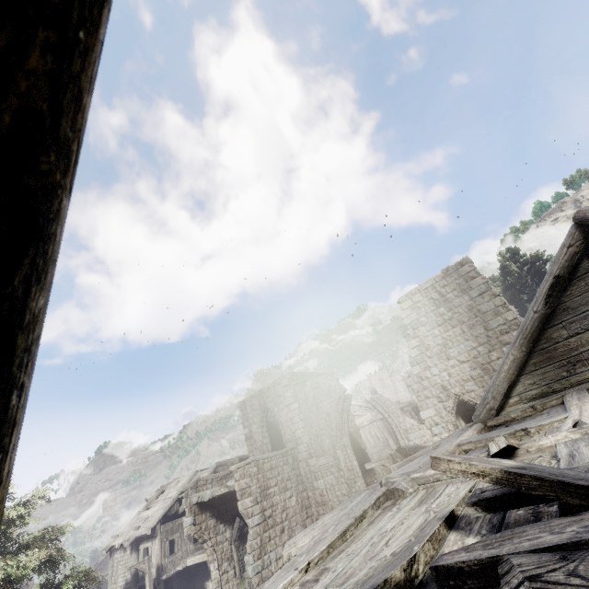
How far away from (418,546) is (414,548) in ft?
0.10

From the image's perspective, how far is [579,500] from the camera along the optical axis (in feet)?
4.86

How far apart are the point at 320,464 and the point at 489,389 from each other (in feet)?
43.9

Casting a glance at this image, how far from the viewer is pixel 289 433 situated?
19.6 m

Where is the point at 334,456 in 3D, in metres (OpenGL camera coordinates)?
(2.39, -9.65, -17.59)

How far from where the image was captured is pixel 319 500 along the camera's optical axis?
17219 millimetres

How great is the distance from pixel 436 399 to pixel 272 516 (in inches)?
411

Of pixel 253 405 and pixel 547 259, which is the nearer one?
pixel 253 405

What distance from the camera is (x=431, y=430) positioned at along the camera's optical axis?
1456 centimetres

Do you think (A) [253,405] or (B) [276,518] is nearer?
(B) [276,518]

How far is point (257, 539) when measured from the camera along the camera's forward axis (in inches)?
556

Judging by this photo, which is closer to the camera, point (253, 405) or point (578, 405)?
point (578, 405)

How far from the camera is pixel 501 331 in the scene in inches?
532

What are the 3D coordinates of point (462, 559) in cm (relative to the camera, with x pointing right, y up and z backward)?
(80, -126, -141)

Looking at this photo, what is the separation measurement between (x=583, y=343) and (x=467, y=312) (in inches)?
331

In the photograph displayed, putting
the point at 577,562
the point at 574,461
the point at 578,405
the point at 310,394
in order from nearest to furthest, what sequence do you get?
the point at 577,562, the point at 574,461, the point at 578,405, the point at 310,394

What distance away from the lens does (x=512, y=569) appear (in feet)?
3.90

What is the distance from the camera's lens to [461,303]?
14.8 meters

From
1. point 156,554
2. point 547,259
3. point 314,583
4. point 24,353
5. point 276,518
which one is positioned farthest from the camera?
point 547,259

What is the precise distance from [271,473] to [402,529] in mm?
16374

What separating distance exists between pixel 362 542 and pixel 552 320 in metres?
6.92

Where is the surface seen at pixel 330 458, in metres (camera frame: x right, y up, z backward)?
(2.19, -9.88, -17.72)

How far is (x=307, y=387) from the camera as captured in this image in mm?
19781
